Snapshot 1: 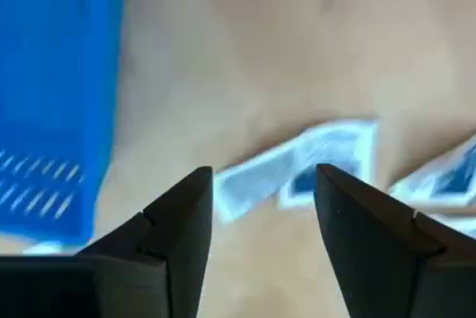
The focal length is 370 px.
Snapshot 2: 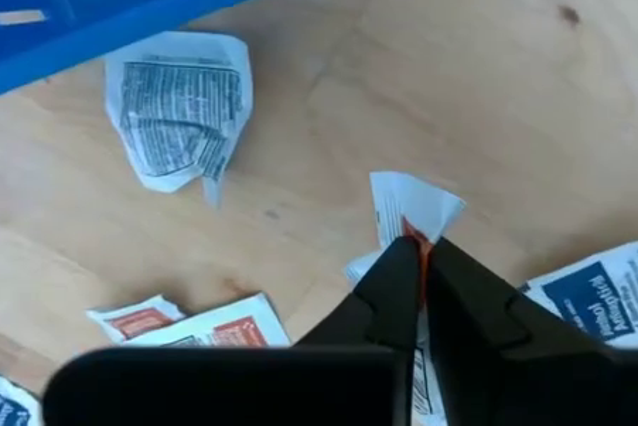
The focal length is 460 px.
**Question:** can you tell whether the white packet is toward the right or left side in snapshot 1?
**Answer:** right

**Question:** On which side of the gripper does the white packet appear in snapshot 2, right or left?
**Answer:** left

